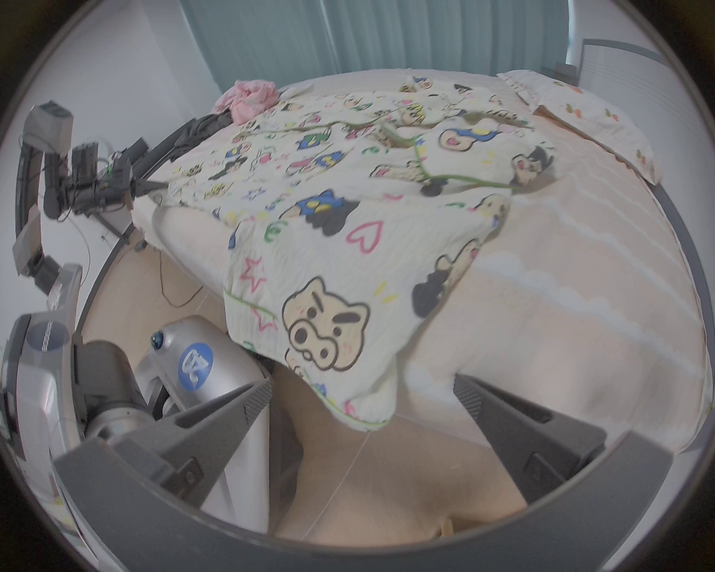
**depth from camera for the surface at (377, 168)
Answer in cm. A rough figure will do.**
14 cm

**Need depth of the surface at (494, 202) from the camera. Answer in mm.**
106 mm

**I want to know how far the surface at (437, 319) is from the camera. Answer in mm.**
95 mm

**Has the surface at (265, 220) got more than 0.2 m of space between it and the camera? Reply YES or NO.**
NO

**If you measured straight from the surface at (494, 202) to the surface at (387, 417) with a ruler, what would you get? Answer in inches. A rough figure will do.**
6 in

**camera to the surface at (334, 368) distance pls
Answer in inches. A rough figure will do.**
3 in

